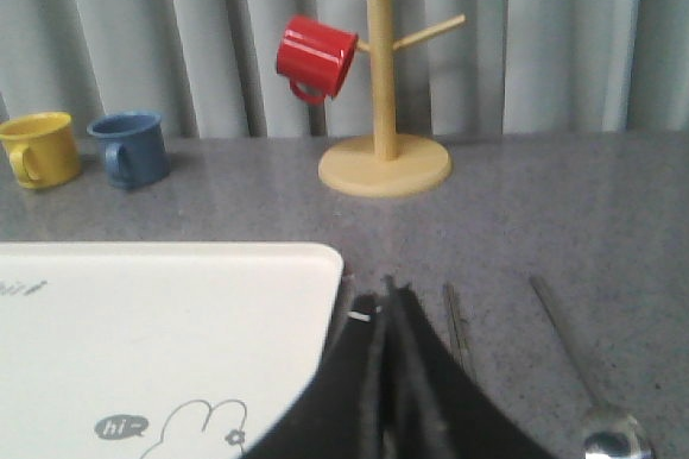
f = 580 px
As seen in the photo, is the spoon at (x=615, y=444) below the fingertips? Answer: Yes.
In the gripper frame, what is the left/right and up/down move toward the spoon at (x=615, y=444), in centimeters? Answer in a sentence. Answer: The in-plane displacement from the gripper axis to the spoon at (x=615, y=444) amounts to 13 centimeters to the right and 18 centimeters down.
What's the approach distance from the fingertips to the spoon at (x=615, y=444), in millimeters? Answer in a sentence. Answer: The fingertips would come level with the spoon at (x=615, y=444) after a forward move of 155 millimeters.
